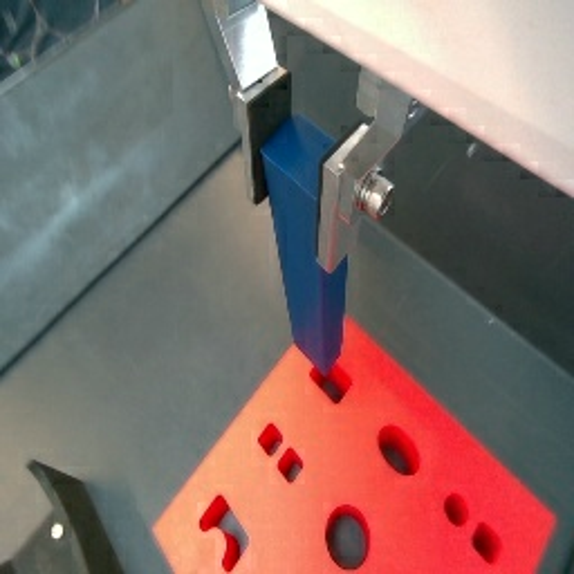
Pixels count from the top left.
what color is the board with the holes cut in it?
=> it's a bright red or orange-red.
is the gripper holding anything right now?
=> yeah, it's holding a long blue block between its two metal fingers.
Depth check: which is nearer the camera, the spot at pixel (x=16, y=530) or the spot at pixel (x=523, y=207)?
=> The spot at pixel (x=523, y=207)
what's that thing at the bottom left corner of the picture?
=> it's a dark, angular bracket-like piece with a small bright round spot on it.
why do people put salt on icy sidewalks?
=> to help melt the ice
